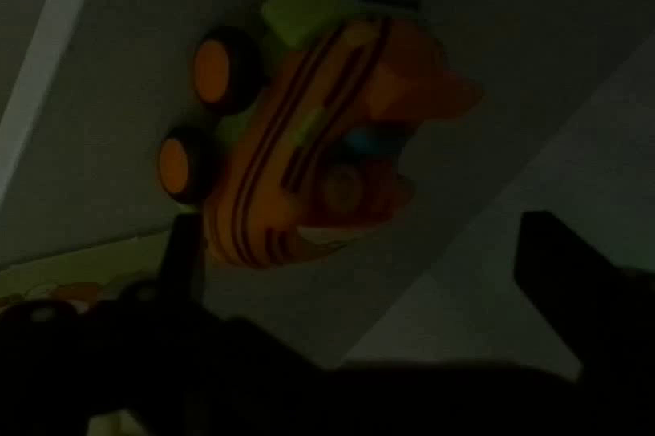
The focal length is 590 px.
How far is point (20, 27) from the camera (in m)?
0.473
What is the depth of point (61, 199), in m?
0.216
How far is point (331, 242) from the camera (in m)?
0.218
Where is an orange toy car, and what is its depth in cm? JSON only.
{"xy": [331, 94], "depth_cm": 18.1}
